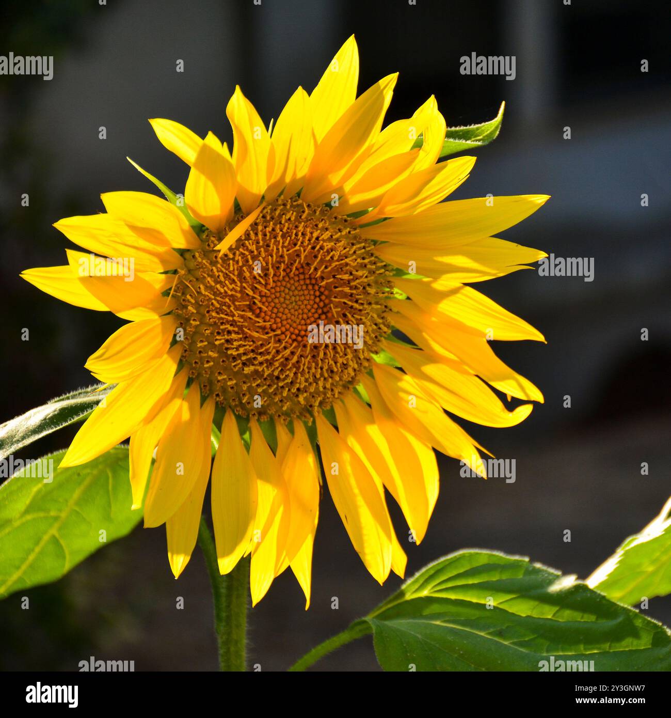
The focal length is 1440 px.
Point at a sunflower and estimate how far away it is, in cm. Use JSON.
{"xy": [298, 325], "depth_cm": 54.1}
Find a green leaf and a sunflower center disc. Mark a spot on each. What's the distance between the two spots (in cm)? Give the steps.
Green leaf: at (468, 136), depth ≈ 49.9 cm
Sunflower center disc: at (282, 311), depth ≈ 53.7 cm
Gap in the image plane ≈ 8.9 cm
Depth gap = 53.7 − 49.9 = 3.8 cm
Total distance = √(gap in the image plane² + depth gap²) = √(8.9² + 3.8²) = 9.7 cm
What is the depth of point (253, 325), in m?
0.535
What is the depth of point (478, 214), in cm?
51.3
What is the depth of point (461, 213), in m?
0.515
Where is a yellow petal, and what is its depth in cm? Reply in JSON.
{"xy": [457, 222], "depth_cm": 51.5}
